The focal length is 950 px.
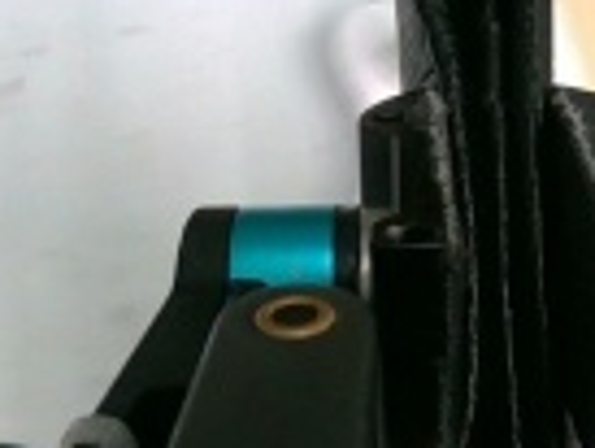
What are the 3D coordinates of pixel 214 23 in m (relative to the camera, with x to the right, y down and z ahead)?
(-0.026, -0.066, 0.316)

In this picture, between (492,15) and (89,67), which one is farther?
(89,67)

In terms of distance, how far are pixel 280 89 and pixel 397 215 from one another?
0.225 metres

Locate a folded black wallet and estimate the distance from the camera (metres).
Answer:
[479,32], 0.106 metres

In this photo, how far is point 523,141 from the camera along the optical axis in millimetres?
103

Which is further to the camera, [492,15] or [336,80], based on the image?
[336,80]

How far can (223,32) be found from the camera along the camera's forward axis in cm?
31.7

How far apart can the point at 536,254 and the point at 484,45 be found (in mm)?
25

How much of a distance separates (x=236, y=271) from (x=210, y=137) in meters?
0.206

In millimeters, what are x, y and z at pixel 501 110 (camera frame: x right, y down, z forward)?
(23, -13, 104)

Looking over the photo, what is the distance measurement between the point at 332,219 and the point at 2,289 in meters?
0.172

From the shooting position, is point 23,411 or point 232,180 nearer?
point 23,411

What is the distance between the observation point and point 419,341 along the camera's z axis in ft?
0.300

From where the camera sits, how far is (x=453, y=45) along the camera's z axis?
4.21 inches

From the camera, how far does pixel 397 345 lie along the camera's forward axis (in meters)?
0.092

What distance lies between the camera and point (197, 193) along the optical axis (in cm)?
28.5

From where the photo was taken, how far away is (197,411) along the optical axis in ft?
0.222

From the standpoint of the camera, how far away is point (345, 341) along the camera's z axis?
0.243ft
